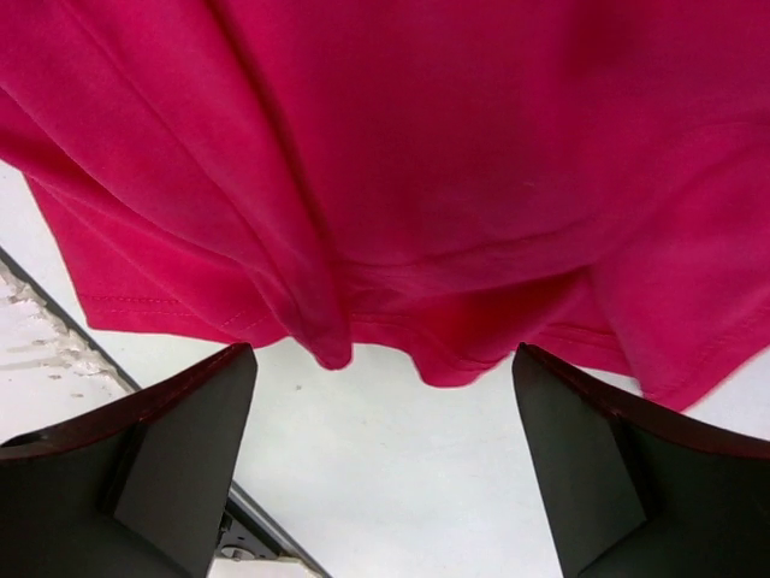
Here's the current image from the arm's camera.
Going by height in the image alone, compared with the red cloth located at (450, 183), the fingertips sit lower.
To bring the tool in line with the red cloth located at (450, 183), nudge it right.
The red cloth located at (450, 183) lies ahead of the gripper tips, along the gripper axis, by 3.1 cm.
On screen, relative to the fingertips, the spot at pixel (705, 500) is lower.
